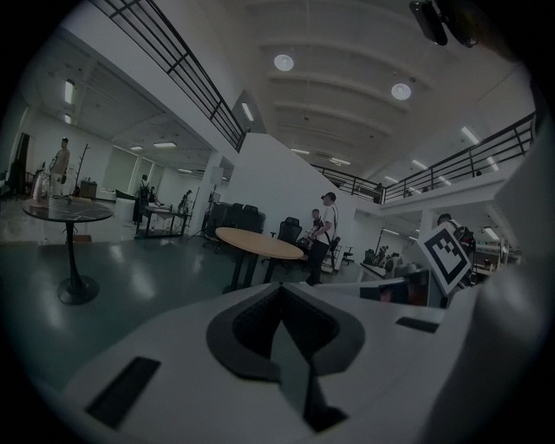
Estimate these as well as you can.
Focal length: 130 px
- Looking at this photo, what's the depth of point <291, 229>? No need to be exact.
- approx. 3.0 meters
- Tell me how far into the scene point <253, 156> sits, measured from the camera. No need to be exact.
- approx. 3.9 meters
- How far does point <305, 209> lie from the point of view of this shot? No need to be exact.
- approx. 3.5 meters
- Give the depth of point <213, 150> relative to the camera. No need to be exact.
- approx. 3.1 meters
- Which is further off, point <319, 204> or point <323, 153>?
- point <323, 153>
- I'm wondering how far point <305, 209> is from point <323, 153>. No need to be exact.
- approx. 5.7 meters
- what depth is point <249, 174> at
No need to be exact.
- approx. 3.8 meters
